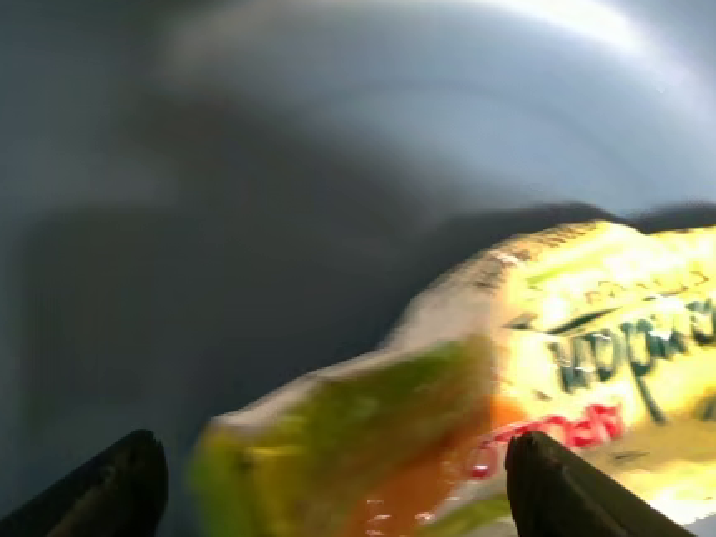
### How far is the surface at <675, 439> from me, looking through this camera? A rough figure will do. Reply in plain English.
The camera is separated from the surface at <675, 439> by 11 cm.

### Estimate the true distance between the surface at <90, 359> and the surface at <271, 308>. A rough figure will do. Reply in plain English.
From the surface at <90, 359> to the surface at <271, 308> it is 4 cm.

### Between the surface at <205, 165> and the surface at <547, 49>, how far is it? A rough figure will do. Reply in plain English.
The surface at <547, 49> and the surface at <205, 165> sit about 8 cm from each other.

